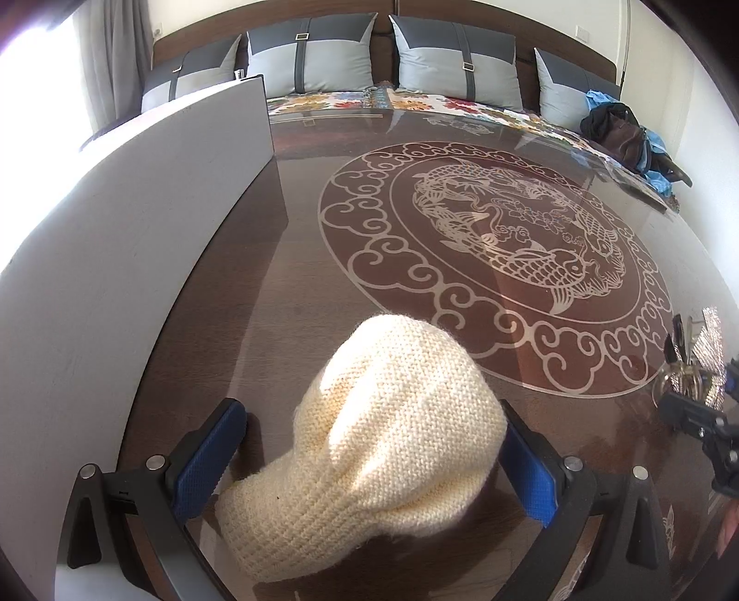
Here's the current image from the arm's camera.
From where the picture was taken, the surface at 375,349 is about 74 mm away.
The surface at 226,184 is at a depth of 191 mm.
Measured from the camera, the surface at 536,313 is 143 mm away.
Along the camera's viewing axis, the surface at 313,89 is 835 mm out.
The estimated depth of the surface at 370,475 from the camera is 64 mm.
